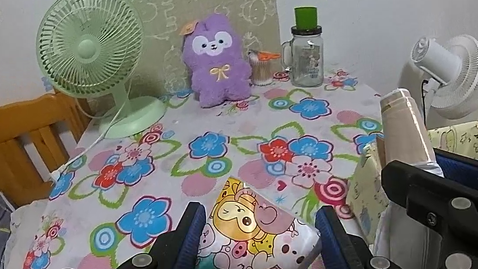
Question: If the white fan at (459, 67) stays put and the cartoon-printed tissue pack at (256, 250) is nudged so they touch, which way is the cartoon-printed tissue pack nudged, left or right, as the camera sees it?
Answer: right

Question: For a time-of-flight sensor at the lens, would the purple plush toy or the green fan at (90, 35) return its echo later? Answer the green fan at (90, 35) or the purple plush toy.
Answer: the purple plush toy

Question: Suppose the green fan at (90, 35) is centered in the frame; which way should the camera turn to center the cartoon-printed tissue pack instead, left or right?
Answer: right

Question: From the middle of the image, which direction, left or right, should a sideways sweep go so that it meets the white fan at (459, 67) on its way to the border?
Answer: right

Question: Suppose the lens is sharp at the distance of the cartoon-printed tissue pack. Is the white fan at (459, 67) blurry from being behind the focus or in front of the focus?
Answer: behind the focus

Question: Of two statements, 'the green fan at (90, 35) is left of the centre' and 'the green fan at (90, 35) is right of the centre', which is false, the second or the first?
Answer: the second

